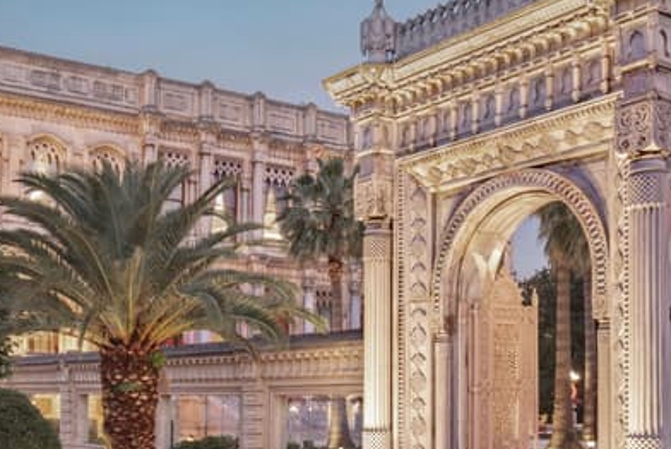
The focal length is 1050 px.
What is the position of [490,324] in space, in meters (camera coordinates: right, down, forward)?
(2.87, 1.86, 19.56)

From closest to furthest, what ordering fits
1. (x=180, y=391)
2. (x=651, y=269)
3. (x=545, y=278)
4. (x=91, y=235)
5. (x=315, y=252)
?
(x=651, y=269) → (x=91, y=235) → (x=180, y=391) → (x=315, y=252) → (x=545, y=278)

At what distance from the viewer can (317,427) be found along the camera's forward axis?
25.2m

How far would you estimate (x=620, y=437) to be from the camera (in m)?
15.5

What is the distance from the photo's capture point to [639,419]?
593 inches

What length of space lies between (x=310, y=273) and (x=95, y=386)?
73.0 feet

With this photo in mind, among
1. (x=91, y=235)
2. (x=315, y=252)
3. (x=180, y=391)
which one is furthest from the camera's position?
(x=315, y=252)

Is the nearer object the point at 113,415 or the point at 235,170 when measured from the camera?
the point at 113,415

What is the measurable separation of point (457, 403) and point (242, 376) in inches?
313

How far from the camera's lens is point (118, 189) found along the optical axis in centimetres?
1935

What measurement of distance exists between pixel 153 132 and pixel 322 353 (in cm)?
2938

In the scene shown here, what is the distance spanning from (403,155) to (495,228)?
7.88ft

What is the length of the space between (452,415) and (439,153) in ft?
15.8

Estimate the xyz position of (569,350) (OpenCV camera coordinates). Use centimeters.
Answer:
(801, 433, 3622)

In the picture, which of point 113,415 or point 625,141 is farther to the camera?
point 113,415

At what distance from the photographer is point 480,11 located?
19074 millimetres

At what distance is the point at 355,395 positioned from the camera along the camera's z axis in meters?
22.5

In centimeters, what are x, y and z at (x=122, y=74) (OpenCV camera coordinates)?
(-1028, -720, 5075)

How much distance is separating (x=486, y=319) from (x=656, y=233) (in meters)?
4.82

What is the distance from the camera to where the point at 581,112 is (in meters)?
16.7

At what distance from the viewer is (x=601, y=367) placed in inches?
646

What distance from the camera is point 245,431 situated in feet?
83.9

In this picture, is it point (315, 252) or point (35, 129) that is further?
point (35, 129)
